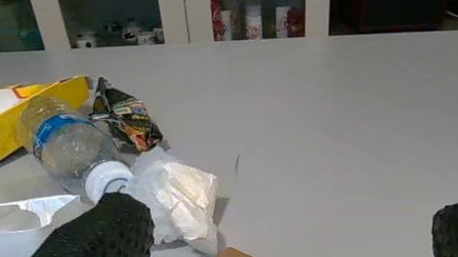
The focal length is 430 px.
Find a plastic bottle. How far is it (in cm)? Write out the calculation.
Pixel: (79, 154)
Edge pixels: (49, 173), (94, 125)
Apparent size = √((94 − 49)² + (173 − 125)²) = 66 px
True size ≈ 4.5 cm
Depth = focal length × true size / apparent size = 430 × 4.5 / 66 = 29.3 cm
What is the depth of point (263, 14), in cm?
112.3
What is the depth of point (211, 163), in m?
0.334
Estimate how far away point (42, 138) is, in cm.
29.6
